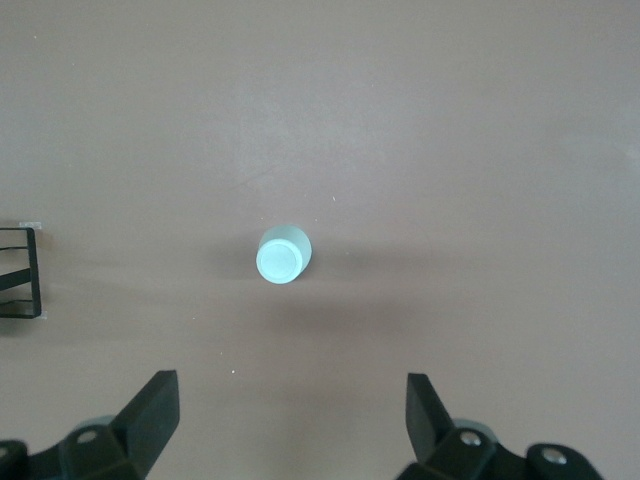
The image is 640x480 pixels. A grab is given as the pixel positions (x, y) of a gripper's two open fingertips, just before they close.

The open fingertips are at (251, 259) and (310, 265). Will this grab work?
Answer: Yes

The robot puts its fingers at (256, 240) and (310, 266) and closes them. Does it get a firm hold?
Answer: Yes

